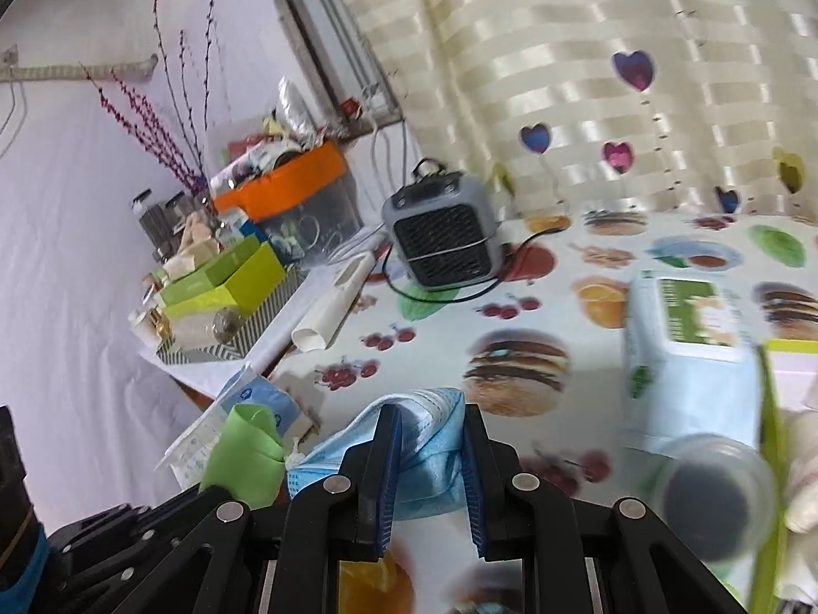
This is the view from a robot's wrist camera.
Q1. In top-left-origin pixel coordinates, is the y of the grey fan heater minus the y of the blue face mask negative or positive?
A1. negative

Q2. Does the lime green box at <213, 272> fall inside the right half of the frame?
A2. no

